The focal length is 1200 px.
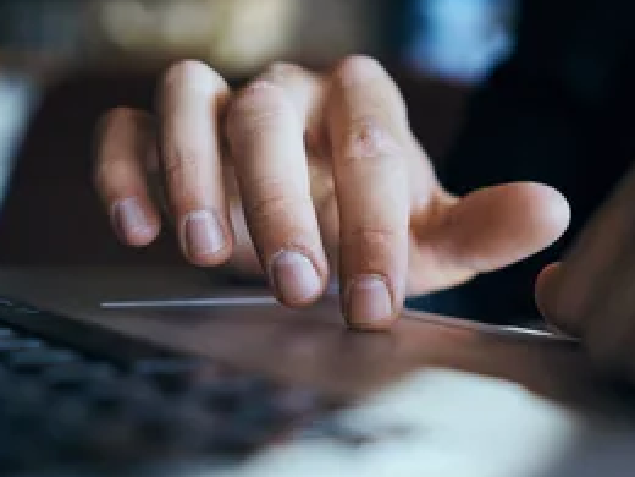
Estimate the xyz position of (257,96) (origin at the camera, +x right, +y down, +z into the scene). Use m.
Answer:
(-0.03, -0.07, 0.58)

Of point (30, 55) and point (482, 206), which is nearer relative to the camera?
point (482, 206)

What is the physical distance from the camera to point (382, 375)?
37cm

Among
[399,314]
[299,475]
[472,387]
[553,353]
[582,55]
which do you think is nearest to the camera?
[299,475]

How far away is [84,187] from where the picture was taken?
4.21 ft

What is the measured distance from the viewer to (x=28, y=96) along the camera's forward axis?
4.64 meters

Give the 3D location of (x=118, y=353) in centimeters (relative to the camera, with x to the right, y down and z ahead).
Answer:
(-6, 3, 34)

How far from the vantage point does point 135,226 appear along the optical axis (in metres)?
0.63

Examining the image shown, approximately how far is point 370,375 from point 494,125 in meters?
0.75

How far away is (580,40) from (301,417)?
0.88 m

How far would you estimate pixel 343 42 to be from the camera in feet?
31.3

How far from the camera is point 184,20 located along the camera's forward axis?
9.81 meters

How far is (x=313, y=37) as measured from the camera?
964 cm

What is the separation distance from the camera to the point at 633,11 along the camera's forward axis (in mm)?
1055

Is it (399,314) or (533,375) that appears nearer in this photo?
(533,375)

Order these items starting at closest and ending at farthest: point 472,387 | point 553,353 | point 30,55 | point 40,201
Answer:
point 472,387 → point 553,353 → point 40,201 → point 30,55

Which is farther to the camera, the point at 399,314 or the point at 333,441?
the point at 399,314

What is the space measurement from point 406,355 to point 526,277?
0.58 m

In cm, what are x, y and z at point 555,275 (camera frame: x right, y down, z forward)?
(9, 1, 47)

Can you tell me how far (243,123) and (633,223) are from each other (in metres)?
0.20

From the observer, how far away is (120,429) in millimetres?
242

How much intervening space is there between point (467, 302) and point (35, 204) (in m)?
0.54

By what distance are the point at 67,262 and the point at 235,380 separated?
984 millimetres
